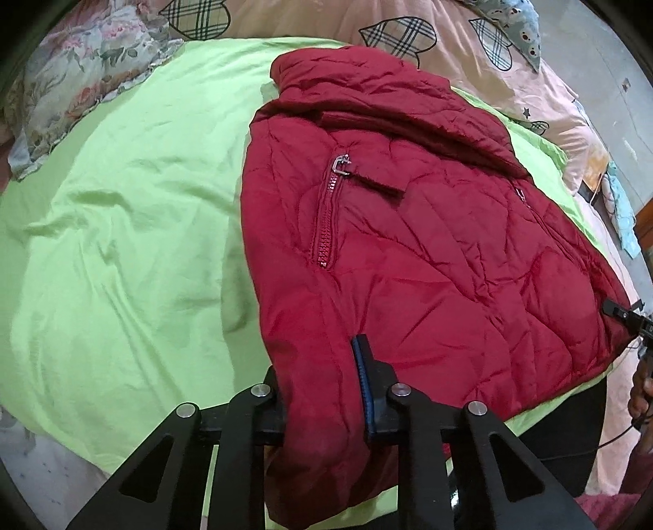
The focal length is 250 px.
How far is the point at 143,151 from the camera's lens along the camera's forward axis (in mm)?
208

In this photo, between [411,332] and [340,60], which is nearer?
[411,332]

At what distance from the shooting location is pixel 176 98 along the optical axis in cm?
26.0

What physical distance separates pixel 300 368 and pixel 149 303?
128 mm

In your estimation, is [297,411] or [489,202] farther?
[489,202]

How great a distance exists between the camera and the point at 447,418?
0.066m

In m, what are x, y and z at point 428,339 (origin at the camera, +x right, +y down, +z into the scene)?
(0.061, 0.041, 0.142)

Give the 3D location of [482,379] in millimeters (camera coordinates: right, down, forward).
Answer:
(105, 72, 137)

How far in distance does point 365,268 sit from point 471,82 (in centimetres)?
58.1

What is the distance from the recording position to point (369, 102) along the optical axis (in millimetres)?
225

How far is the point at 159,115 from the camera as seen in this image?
238 mm

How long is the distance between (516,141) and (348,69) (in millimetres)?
501

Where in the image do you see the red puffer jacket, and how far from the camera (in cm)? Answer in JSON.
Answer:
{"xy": [408, 253], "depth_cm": 18.4}

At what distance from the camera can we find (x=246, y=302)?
163 millimetres

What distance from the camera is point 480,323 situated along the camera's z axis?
165 mm

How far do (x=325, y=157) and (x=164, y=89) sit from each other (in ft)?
1.087

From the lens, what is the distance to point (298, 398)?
0.259ft

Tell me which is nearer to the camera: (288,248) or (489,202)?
(288,248)

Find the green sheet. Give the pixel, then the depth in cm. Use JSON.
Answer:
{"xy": [135, 228], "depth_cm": 16.8}
